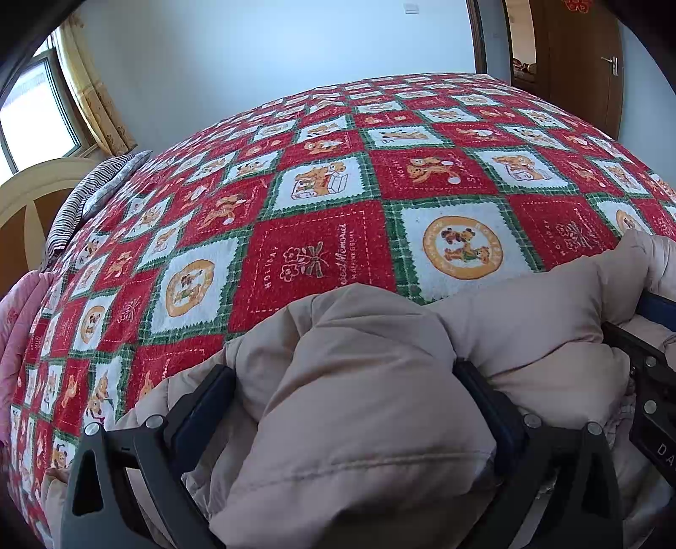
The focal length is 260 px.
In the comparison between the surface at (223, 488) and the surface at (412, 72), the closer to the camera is the surface at (223, 488).
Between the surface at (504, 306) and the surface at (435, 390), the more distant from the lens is the surface at (504, 306).
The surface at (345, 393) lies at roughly 61 mm from the camera.
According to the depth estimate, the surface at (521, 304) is 91 mm from the camera.
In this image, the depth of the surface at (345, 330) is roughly 79 mm.
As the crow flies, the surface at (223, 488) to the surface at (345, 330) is 80 mm.
